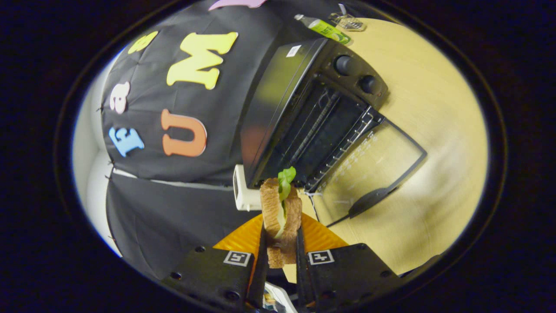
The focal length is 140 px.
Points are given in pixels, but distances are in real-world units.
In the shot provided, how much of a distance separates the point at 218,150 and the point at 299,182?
1.982 feet

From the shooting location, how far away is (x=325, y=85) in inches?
6.79

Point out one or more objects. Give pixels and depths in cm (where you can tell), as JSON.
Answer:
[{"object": "wire rack", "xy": [343, 147]}, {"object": "green lettuce leaf", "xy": [287, 178]}, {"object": "green-labelled bottle", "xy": [323, 28]}, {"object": "small white box", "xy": [244, 193], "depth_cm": 50.1}, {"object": "dark door handle", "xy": [368, 201]}, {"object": "orange ribbed plate", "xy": [243, 237], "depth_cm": 8.6}]

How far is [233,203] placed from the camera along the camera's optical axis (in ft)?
2.921

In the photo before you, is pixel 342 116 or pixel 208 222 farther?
pixel 208 222

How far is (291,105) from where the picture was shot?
0.177 metres

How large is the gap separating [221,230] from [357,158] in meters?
0.896

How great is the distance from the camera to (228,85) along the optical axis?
1.810ft

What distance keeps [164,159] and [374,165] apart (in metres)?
1.119

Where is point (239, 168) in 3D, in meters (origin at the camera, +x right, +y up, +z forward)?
(-0.164, -0.057, 0.594)

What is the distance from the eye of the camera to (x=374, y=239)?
0.598 feet

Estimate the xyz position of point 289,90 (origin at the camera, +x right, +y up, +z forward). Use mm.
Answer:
(15, 102, 172)

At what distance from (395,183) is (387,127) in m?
0.122

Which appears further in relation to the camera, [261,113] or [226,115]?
[226,115]

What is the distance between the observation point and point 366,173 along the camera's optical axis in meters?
0.249

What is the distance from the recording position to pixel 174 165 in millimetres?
804

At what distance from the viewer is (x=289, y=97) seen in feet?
0.561

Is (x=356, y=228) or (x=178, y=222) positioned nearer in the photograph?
(x=356, y=228)
